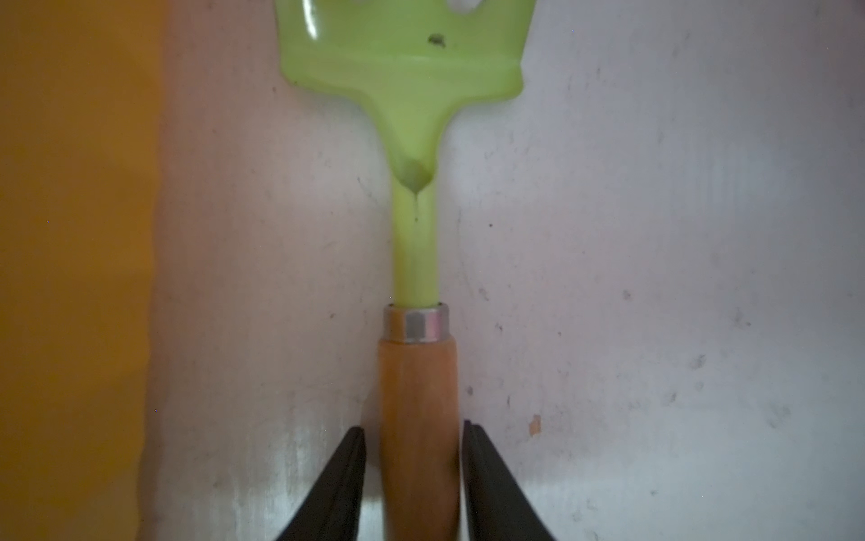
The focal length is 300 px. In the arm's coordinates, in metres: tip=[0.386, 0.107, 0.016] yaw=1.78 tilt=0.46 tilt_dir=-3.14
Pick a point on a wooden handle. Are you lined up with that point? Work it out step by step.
Wooden handle: at (416, 373)
Going straight down, the gripper lands at: (420, 442)
Gap right in the image: about -0.003 m
Gap up in the image: about 0.026 m
Image right, in the arm's axes = (cos(yaw), sin(yaw)) = (cos(1.78), sin(1.78)) = (-0.208, 0.978)
Image up, in the arm's axes = (-sin(yaw), cos(yaw)) = (-0.978, -0.208)
Move = gap right * image right + gap up * image up = -0.003 * (-0.208, 0.978) + 0.026 * (-0.978, -0.208) = (-0.025, -0.008) m
Goal = tip + move = (0.386, 0.107) + (-0.025, -0.008) = (0.361, 0.099) m
Length of the move = sqrt((-0.025)^2 + (-0.008)^2) = 0.026 m
Lined up (within 0.02 m)? 0.026 >= 0.02, so no
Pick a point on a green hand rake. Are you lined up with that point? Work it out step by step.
Green hand rake: at (414, 140)
Going straight down, the gripper lands at: (420, 442)
Gap right in the image: about -0.003 m
Gap up in the image: about 0.084 m
Image right, in the arm's axes = (cos(yaw), sin(yaw)) = (cos(1.78), sin(1.78)) = (-0.208, 0.978)
Image up, in the arm's axes = (-sin(yaw), cos(yaw)) = (-0.978, -0.208)
Move = gap right * image right + gap up * image up = -0.003 * (-0.208, 0.978) + 0.084 * (-0.978, -0.208) = (-0.082, -0.020) m
Goal = tip + move = (0.386, 0.107) + (-0.082, -0.020) = (0.304, 0.087) m
Length of the move = sqrt((-0.082)^2 + (-0.020)^2) = 0.084 m
Lined up (within 0.02 m)? 0.084 >= 0.02, so no
